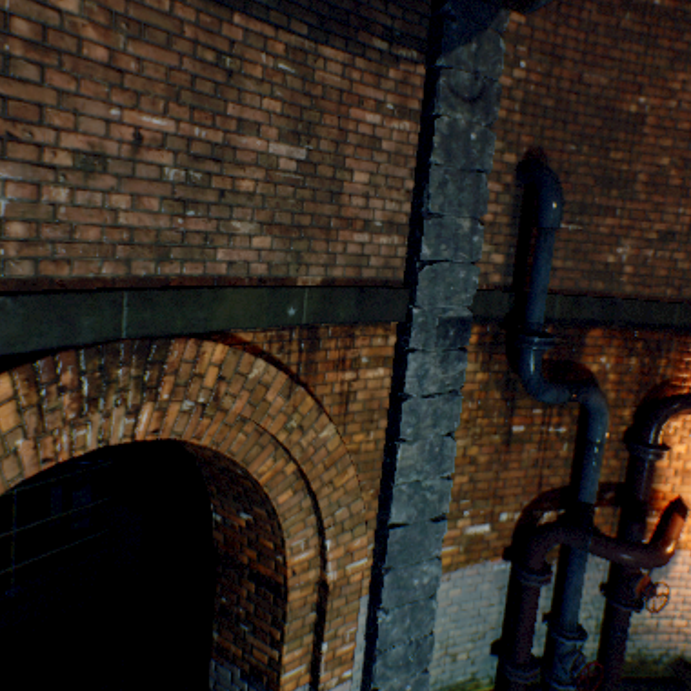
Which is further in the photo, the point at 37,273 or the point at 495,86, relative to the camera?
the point at 495,86

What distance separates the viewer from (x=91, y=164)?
2920 mm

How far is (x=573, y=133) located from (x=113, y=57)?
424cm

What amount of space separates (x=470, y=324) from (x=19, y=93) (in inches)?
149

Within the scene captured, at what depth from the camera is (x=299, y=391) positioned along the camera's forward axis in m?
4.27

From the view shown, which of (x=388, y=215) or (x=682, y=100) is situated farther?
(x=682, y=100)

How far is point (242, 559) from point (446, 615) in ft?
7.38

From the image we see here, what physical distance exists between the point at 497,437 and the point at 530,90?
10.8 feet

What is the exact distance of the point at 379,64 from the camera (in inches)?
168

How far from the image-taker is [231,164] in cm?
363

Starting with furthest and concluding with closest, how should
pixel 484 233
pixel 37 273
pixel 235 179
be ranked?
pixel 484 233, pixel 235 179, pixel 37 273

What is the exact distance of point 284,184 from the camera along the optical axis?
3958 mm

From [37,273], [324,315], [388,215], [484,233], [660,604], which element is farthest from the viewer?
[660,604]

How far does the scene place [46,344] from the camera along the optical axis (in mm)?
2821

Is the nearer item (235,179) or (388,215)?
(235,179)

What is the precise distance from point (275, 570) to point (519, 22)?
16.8 feet

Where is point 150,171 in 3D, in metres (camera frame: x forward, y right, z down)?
(3.20, -1.11, -0.99)

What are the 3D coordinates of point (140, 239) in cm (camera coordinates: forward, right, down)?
(325, -117, -62)

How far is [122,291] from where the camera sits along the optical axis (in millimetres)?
3121

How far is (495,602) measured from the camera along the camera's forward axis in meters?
6.29

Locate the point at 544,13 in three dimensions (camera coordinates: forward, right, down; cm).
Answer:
(500, 178, -298)

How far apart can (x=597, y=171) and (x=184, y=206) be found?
4.12 meters

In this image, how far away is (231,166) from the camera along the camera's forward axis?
3629 millimetres
